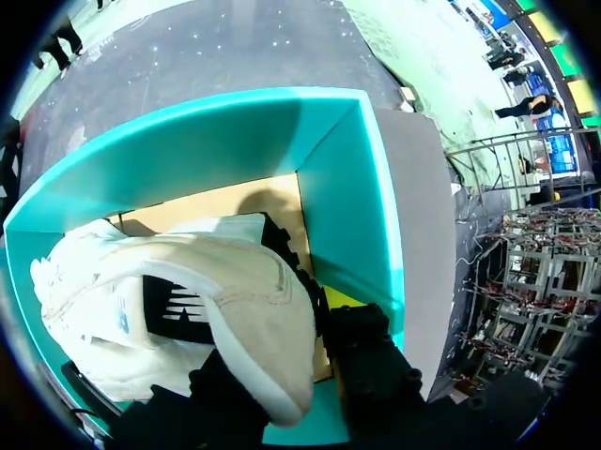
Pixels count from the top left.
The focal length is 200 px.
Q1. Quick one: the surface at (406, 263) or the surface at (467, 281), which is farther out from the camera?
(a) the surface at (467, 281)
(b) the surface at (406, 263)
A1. (a) the surface at (467, 281)

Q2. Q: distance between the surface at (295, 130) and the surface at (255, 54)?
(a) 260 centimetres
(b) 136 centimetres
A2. (b) 136 centimetres

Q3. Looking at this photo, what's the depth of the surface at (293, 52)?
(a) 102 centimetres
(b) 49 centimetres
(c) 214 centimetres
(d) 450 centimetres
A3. (a) 102 centimetres

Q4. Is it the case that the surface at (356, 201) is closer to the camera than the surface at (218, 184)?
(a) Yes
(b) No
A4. (a) Yes

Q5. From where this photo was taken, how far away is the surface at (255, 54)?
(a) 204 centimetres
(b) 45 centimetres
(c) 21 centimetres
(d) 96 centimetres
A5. (d) 96 centimetres

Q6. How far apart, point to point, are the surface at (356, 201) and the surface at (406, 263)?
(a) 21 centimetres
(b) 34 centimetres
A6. (a) 21 centimetres

